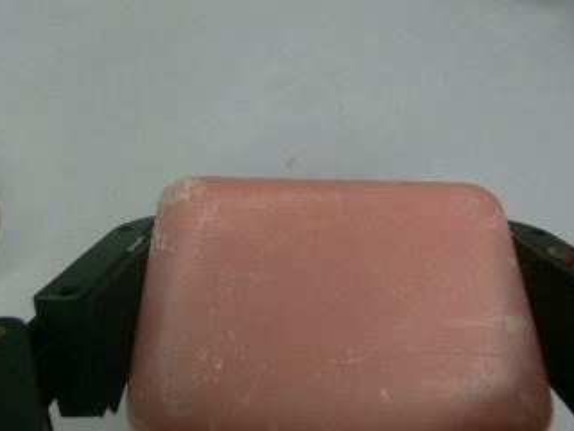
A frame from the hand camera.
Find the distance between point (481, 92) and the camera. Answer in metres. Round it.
0.17m
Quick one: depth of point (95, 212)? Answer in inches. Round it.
6in
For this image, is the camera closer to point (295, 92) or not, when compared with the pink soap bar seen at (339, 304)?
No
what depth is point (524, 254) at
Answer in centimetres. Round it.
8cm
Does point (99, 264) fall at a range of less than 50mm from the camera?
No
